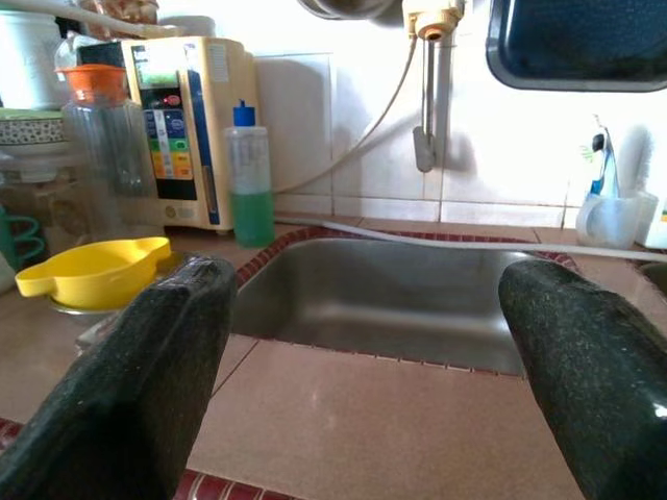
1. Looking at this photo, is the spot at pixel column 87, row 147 farther from the camera than the spot at pixel column 311, row 277?
No.
2. Looking at this photo, is the spot at pixel column 368, row 118 farther from the camera than the spot at pixel column 513, row 35?
Yes.
3. Looking at this photo, is the spot at pixel column 576, row 26 farther from the camera than the spot at pixel column 565, row 375?
Yes.
4. 0.05 meters: is the spot at pixel column 602, row 416 farther than that from the camera?
Yes.
5. Estimate the distance that separates the spot at pixel column 87, row 147 and the spot at pixel column 311, row 277. No need to be exact.
0.36 meters.
6. I need the actual distance from the spot at pixel column 368, row 118 to the spot at pixel column 602, row 416, not the on-screen one. No need to be exact.
0.67 meters.
